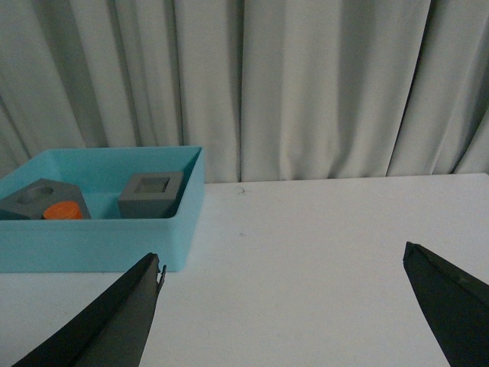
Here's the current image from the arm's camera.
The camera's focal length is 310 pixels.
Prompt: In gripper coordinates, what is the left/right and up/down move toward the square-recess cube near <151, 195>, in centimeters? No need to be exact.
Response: left by 16 centimeters, then down by 18 centimeters

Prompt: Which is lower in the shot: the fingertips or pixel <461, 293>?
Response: pixel <461, 293>

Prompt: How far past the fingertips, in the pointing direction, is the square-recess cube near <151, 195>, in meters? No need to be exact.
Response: 0.33 meters

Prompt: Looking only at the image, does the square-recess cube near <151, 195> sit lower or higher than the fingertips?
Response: higher

